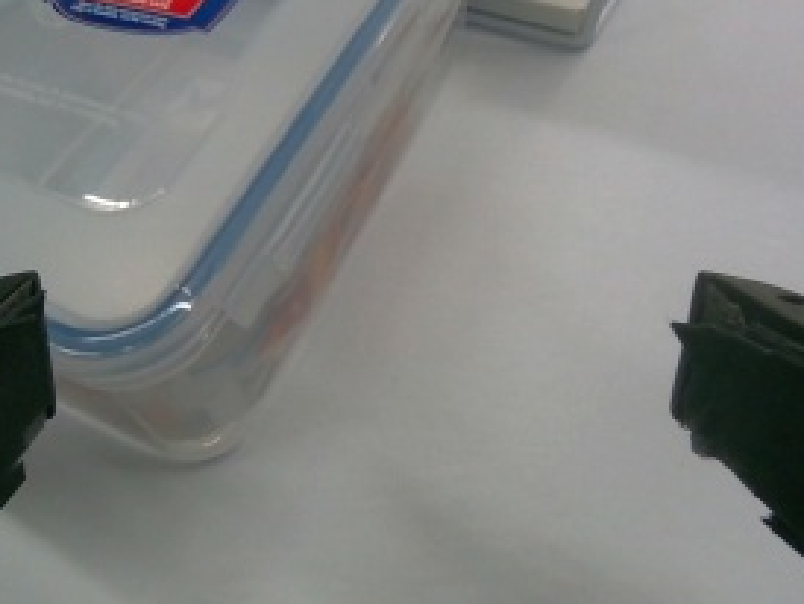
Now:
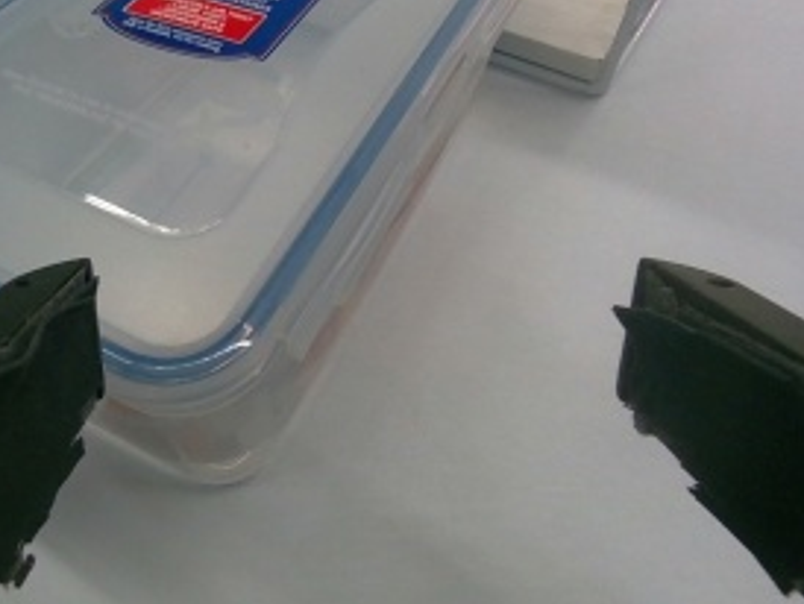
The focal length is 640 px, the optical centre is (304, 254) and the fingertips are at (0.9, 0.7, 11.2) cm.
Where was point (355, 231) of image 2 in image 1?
[300, 192]
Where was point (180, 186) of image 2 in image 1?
[127, 162]
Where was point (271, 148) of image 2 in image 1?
[215, 117]
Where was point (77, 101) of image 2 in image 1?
[24, 87]
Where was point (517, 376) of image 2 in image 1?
[504, 339]
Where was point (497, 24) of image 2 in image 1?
out of view
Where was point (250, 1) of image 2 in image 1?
out of view
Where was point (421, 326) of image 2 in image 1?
[400, 293]
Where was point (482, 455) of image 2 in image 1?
[468, 420]
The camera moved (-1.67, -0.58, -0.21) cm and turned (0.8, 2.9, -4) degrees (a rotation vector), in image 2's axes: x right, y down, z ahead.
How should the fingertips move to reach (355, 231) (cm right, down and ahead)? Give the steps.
Same point in image 1: (300, 192)
Lens distortion: small
Corrected for the turn = (300, 192) rotated by (-0.8, -2.9, 4) degrees = (272, 200)
Parallax in x = 272 - 355 = -83 px
Pixels from centre = 272 - 304 = -32 px
Depth = (focal length * move right - pixels from centre * move ahead) / parallax = (640 * (-1.67) - (-32) * (-0.21)) / (-83) = (-1068.8 - 6.72) / (-83) = -1075.52 / (-83) = 13.0 cm
Right of the camera = (x - centre x) * depth / focal length = (355 - 304) * 13.0 / 640 = 1.0 cm
Down from the camera = (y - centre y) * depth / focal length = (231 - 254) * 13.0 / 640 = -0.5 cm
Offset = (right, down, depth) - fingertips = (1.0, -0.5, 13.0) - (0.9, 0.7, 11.2) = (0.1, -1.2, 1.8) cm
Would the fingertips close on that exact spot? no
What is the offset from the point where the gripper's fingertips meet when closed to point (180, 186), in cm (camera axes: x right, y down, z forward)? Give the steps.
Same point in image 1: (127, 162)
Lens distortion: small
Corrected for the turn = (127, 162) rotated by (-0.8, -2.9, 4) degrees = (99, 156)
Parallax in x = 99 - 180 = -81 px
Pixels from centre = 99 - 304 = -205 px
Depth = (focal length * move right - pixels from centre * move ahead) / parallax = (640 * (-1.67) - (-205) * (-0.21)) / (-81) = (-1068.8 - 43.05) / (-81) = -1111.85 / (-81) = 13.7 cm
Right of the camera = (x - centre x) * depth / focal length = (180 - 304) * 13.7 / 640 = -2.7 cm
Down from the camera = (y - centre y) * depth / focal length = (186 - 254) * 13.7 / 640 = -1.5 cm
Offset = (right, down, depth) - fingertips = (-2.7, -1.5, 13.7) - (0.9, 0.7, 11.2) = (-3.6, -2.2, 2.5) cm
Would the fingertips close on that exact spot? no
